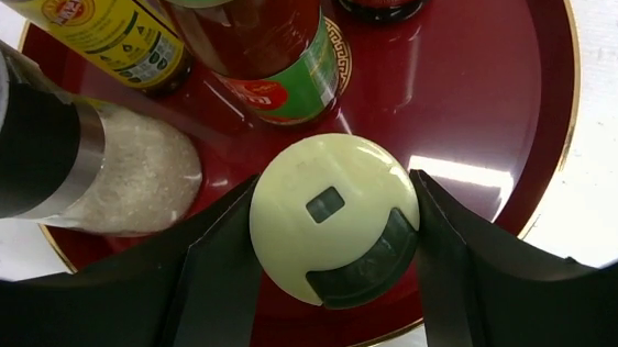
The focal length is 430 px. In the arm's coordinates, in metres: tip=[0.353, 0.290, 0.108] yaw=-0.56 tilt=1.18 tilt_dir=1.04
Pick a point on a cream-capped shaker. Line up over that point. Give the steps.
Cream-capped shaker: pixel (332, 235)
Spot straight below the gripper: (339, 181)
Gap right in the image ≈ 0.001 m
Gap up in the image ≈ -0.020 m
Image right, in the arm's axes = (cos(yaw), sin(yaw)) = (cos(-0.56), sin(-0.56)) = (0.847, -0.531)
Image up, in the arm's axes = (-sin(yaw), cos(yaw)) = (0.531, 0.847)
Move = gap right × image right + gap up × image up = 0.001 × (0.847, -0.531) + (-0.020) × (0.531, 0.847) = (-0.010, -0.017) m
Goal = tip + move = (0.353, 0.290) + (-0.010, -0.017) = (0.343, 0.273) m
Distance to move = √((-0.010)² + (-0.017)²) = 0.01972 m
Lined up to begin with (within 0.02 m)? 0.01972 < 0.02, so yes
